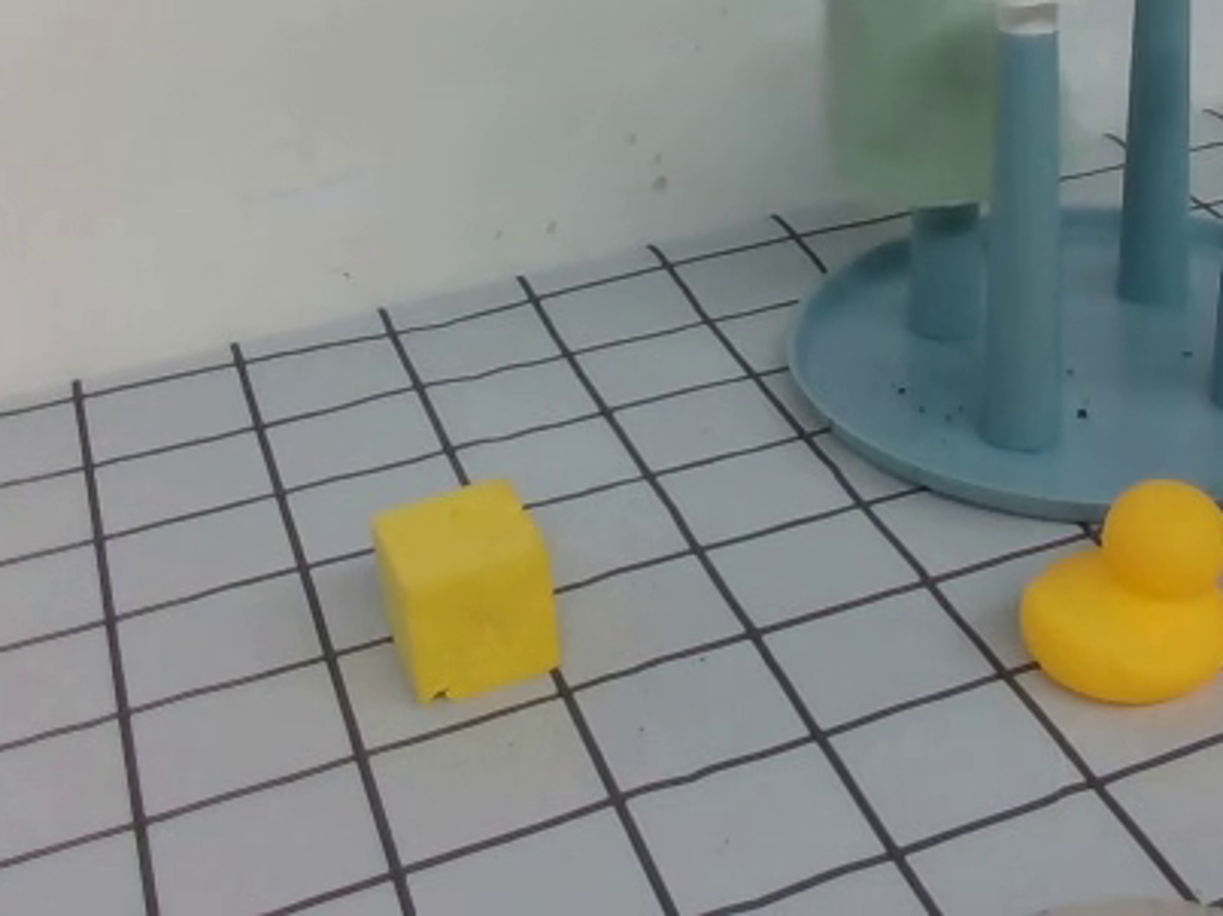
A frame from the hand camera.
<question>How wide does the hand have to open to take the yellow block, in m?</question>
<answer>0.037</answer>
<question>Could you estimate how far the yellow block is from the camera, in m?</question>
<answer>0.424</answer>
